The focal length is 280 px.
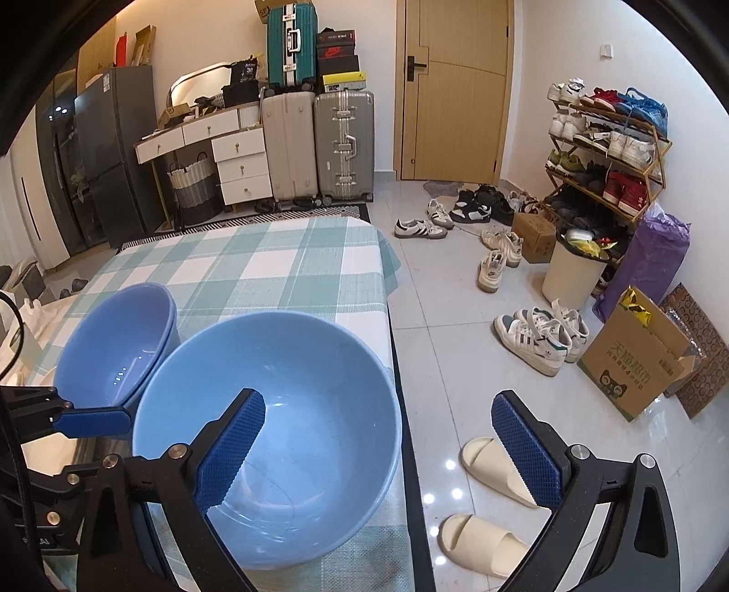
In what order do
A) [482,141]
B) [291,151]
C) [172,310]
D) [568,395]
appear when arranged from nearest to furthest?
[172,310]
[568,395]
[291,151]
[482,141]

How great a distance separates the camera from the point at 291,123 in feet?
4.34

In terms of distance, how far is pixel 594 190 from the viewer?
3.402ft

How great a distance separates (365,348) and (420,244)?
1275 mm

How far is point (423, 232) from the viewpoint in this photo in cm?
140.0

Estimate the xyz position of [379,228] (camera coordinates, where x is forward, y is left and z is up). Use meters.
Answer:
(1.505, -0.013, 0.481)

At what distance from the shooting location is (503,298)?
107.7cm

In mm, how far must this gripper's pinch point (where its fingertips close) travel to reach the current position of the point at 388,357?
159

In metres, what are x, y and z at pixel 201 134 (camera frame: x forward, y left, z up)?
(1.236, 1.122, 1.155)

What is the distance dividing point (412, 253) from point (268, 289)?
103.3 centimetres

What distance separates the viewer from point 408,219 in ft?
5.25

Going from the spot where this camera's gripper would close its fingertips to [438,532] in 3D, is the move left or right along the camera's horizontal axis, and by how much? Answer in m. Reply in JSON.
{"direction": "right", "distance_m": 0.139}

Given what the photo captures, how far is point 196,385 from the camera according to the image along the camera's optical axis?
0.17m

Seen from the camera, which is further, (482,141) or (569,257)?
(482,141)

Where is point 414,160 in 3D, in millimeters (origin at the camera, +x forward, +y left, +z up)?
(2126, -316, 1331)

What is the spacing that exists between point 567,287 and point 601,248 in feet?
0.76

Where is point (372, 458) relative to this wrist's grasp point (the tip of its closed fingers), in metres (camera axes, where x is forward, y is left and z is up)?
(0.026, 0.004, -0.051)

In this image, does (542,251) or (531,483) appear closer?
(531,483)

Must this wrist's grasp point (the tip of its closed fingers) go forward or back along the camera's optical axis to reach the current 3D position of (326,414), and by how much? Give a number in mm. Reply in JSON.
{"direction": "forward", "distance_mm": 75}

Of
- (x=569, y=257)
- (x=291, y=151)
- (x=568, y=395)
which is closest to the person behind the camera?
(x=568, y=395)

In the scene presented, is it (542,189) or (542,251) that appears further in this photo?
(542,189)

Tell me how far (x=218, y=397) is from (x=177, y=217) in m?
2.32

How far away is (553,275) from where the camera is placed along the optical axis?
39.68 inches

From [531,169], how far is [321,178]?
5.627ft

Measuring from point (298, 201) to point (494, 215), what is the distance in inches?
50.00

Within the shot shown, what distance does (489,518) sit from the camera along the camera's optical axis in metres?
0.50

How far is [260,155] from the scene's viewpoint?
1.44m
